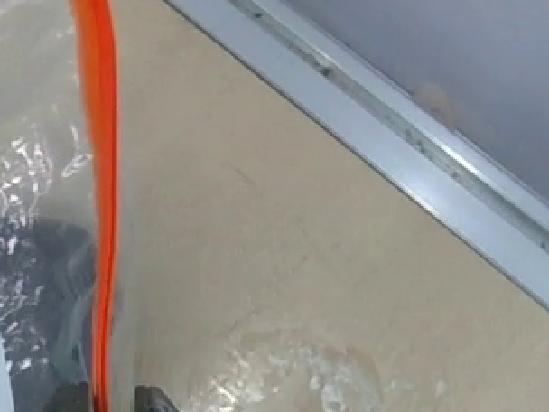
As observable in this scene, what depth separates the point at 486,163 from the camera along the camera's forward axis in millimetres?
402

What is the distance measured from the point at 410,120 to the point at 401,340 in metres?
0.113

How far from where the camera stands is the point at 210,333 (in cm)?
34.2

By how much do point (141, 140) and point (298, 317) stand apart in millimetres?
110

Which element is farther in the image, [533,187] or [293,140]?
[533,187]

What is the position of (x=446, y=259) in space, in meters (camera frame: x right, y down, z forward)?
(0.073, 0.024, 0.365)

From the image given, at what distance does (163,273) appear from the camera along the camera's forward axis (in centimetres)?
34.9

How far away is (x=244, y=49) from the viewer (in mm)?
402

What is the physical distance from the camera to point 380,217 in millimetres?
369

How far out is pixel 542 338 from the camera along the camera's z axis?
357 mm

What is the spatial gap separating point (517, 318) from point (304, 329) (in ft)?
0.297

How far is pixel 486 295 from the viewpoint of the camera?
14.22 inches

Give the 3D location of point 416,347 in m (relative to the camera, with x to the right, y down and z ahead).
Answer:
(0.058, 0.060, 0.350)

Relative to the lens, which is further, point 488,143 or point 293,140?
point 488,143

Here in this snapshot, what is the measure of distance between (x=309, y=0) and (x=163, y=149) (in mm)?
126

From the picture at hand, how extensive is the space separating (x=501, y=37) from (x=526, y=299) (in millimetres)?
113

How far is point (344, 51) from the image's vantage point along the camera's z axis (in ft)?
1.370

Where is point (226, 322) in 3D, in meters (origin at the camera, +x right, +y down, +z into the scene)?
(-0.022, 0.051, 0.345)

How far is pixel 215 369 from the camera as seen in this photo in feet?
1.105

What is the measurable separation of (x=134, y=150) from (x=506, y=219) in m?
0.175
